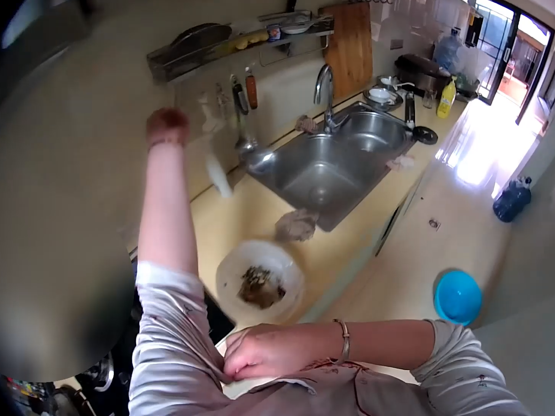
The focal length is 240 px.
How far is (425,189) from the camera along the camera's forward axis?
170.9 cm

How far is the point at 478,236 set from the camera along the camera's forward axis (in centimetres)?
128.4

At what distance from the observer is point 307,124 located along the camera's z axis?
1.03 m

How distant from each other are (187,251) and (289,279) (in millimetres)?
263

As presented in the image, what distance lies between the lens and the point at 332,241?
686mm

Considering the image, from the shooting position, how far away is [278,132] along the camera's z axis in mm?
1042

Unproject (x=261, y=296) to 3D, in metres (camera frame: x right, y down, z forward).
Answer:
(-0.044, 0.217, 0.553)

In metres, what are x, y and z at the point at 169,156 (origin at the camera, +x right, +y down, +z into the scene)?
(-0.162, -0.075, 0.317)

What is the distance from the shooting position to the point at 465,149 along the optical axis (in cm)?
354.4

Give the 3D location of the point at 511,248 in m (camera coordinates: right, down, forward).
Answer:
(1.708, 0.315, 1.065)

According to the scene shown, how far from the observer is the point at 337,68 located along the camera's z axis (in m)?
0.90

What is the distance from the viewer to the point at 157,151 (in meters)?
0.31

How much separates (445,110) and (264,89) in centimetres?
95.5

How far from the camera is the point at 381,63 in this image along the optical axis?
1505mm

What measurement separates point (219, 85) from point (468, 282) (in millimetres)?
1646
